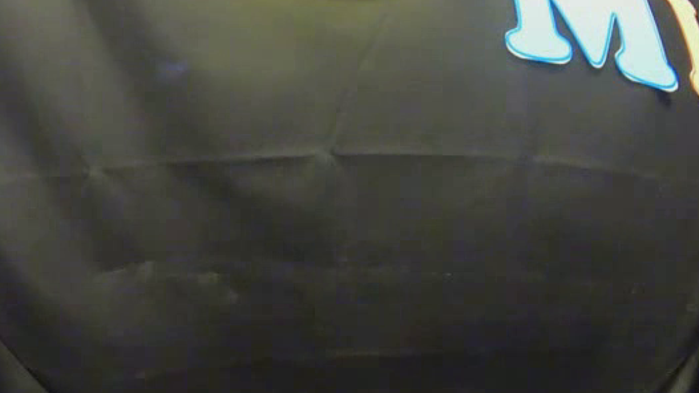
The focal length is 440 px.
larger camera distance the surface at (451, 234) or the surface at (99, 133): surface at (451, 234)
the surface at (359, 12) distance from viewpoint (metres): 0.517
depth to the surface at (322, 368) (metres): 0.623
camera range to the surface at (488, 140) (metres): 0.577
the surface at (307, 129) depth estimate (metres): 0.540
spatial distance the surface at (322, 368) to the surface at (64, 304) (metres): 0.408
